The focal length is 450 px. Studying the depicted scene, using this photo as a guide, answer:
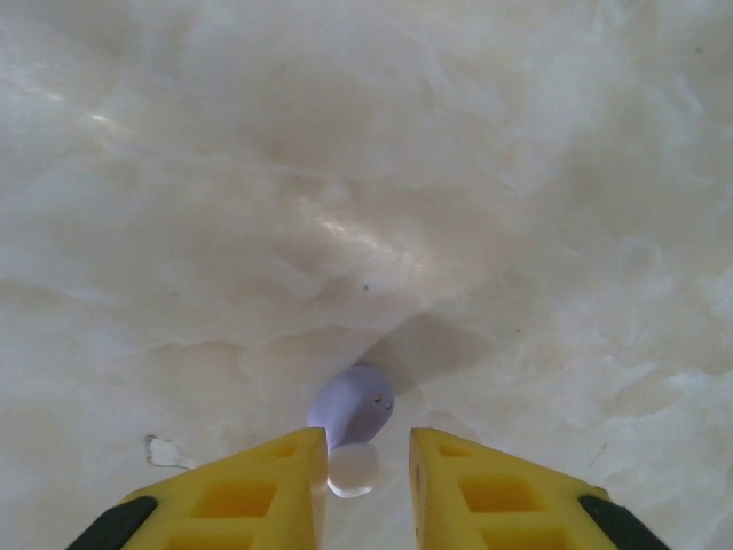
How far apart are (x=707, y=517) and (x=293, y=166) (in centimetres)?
19.3

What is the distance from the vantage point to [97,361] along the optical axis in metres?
0.09

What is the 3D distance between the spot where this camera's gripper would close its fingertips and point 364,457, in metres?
0.01

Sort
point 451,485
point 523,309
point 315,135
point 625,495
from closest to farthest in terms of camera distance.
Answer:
point 451,485
point 315,135
point 523,309
point 625,495

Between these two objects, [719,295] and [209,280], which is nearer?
[209,280]

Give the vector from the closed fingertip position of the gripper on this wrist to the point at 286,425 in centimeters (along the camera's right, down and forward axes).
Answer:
(-2.0, 0.0, 1.5)

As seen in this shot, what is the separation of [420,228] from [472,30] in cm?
4.3

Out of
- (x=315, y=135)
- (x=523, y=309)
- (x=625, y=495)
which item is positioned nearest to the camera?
(x=315, y=135)

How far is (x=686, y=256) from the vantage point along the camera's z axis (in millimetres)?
128

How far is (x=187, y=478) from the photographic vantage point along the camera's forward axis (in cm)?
6.9

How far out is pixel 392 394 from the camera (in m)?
0.11

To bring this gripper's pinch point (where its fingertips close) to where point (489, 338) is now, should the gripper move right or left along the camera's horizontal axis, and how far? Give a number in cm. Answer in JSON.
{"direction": "right", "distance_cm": 3.1}

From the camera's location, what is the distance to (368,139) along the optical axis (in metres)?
0.10

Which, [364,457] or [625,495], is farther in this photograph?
[625,495]

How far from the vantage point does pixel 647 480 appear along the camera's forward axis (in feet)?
0.49

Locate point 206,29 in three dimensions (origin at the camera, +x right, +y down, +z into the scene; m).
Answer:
(-0.029, -0.046, 0.082)

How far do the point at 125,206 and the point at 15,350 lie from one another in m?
0.04

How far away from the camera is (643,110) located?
112 mm

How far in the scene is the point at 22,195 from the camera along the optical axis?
0.08 meters

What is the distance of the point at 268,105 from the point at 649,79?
0.304ft

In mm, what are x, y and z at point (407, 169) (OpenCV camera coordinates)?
(9, -24, 99)

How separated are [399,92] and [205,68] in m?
0.04

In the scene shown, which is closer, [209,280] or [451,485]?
[451,485]

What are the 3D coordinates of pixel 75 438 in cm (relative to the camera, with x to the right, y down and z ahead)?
(-6.3, 3.4, 9.6)

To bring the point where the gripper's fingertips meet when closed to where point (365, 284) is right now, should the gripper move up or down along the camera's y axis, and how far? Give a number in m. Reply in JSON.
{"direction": "up", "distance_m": 0.034}

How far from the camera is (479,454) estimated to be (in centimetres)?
7.7
